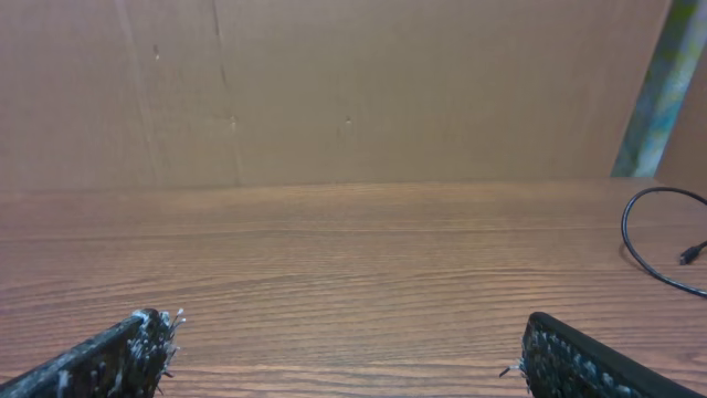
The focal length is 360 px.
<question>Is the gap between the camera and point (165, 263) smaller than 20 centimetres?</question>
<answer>Nope</answer>
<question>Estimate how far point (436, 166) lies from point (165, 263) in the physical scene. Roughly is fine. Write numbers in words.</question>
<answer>Forty-four centimetres</answer>
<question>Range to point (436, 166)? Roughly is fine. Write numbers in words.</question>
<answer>Sixty-three centimetres</answer>
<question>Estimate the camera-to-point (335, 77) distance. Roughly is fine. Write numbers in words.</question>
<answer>Fifty-six centimetres</answer>
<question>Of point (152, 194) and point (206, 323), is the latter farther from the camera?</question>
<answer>Nope</answer>
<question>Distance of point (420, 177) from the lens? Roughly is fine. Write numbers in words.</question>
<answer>Sixty-three centimetres</answer>
